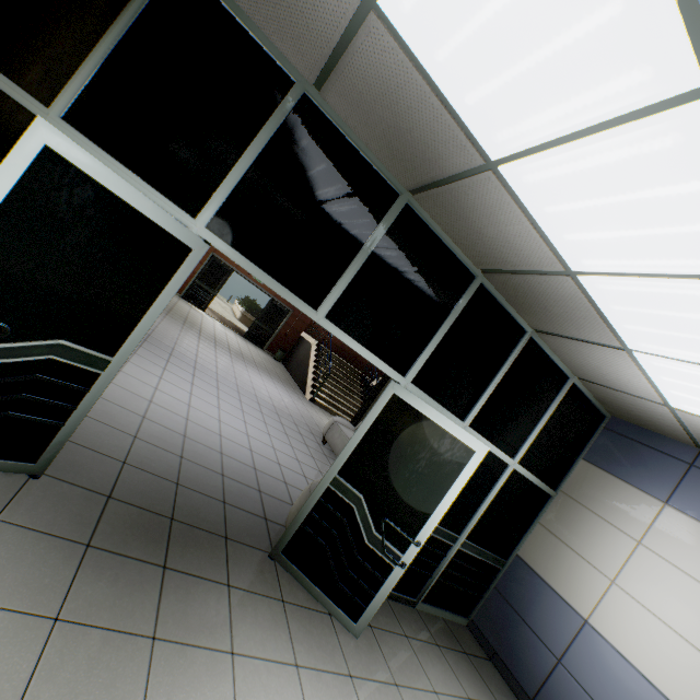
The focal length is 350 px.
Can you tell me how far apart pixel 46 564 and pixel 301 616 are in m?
1.82

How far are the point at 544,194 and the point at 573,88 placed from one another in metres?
0.64

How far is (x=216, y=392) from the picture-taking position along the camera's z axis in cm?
642

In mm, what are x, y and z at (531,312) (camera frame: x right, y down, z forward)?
(1751, -365, 3385)

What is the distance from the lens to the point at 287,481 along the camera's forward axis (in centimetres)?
491

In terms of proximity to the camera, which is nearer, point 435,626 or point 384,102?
point 384,102

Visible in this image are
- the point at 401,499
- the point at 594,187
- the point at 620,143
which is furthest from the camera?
the point at 401,499

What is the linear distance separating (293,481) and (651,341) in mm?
4380

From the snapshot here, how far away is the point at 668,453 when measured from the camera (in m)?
3.92

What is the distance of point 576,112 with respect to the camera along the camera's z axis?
57.8 inches

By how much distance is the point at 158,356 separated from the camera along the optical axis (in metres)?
6.16

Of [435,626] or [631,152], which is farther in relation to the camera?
[435,626]

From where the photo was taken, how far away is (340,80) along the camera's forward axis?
2201 mm

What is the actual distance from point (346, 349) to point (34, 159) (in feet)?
51.5

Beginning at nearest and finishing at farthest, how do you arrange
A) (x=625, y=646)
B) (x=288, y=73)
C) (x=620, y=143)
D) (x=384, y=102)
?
(x=620, y=143), (x=384, y=102), (x=288, y=73), (x=625, y=646)

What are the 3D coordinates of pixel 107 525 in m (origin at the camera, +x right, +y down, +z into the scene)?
(-1.67, 1.21, 2.41)

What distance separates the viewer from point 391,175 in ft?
9.15

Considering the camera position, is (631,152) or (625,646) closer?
(631,152)

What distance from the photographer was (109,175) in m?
1.95

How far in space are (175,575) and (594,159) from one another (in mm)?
3439

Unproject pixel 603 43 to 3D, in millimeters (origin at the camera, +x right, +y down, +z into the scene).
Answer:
(875, -1061, 1210)

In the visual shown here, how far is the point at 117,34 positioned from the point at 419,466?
3629 millimetres

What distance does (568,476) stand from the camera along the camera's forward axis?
454cm
